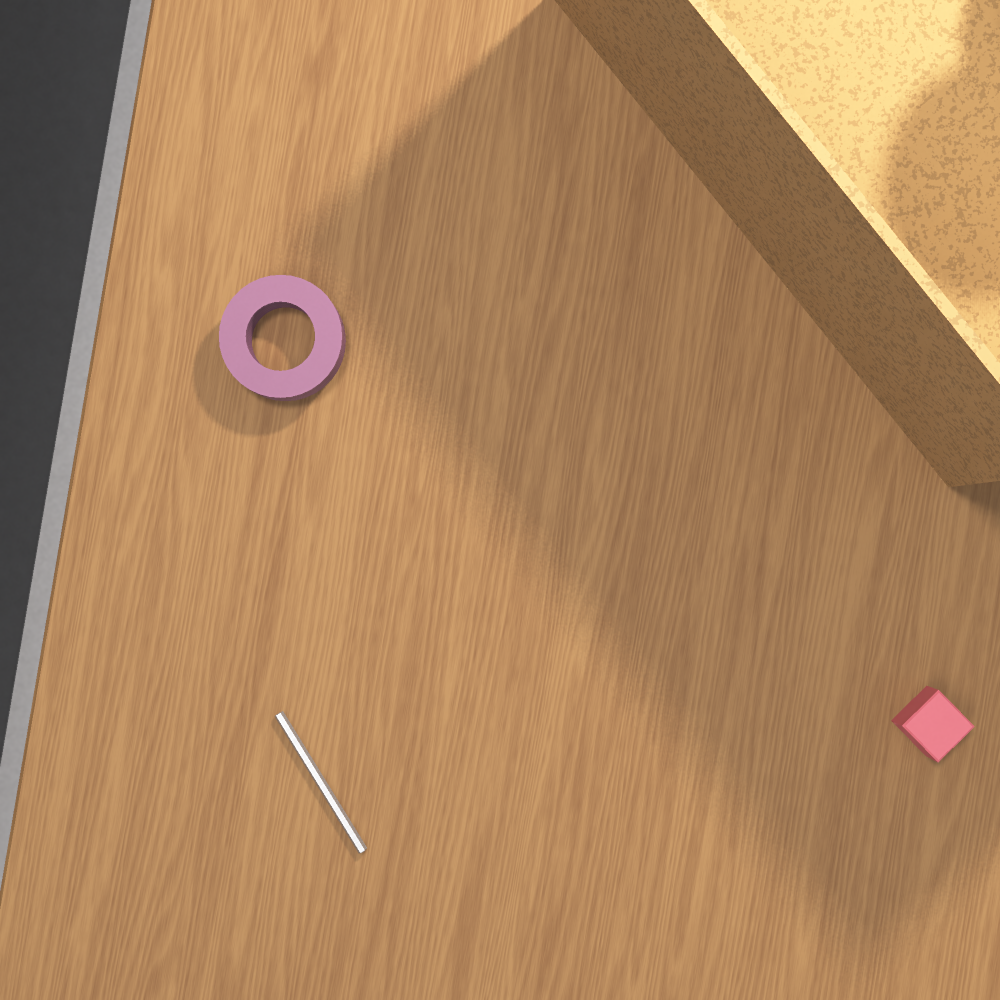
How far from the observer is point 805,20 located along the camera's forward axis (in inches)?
31.19

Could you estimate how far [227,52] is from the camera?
795mm

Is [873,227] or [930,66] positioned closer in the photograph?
[873,227]

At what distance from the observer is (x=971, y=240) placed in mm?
790

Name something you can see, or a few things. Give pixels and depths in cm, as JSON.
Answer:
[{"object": "cube", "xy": [932, 723], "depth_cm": 76.3}]

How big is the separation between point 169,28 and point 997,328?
416 millimetres

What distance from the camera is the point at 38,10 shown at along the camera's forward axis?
4.747ft

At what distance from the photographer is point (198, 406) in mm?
791

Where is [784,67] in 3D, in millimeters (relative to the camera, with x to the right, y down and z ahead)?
(134, -204, 792)

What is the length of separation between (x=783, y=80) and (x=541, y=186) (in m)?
0.12

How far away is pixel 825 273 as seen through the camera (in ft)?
2.36

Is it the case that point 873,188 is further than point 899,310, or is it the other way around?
point 873,188

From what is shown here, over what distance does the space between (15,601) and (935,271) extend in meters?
1.14

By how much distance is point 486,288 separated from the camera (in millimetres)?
792

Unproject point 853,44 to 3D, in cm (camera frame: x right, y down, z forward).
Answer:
(16.7, -21.5, 79.2)

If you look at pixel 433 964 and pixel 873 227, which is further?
pixel 433 964

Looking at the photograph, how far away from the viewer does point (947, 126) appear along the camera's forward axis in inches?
31.14

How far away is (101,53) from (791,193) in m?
1.15
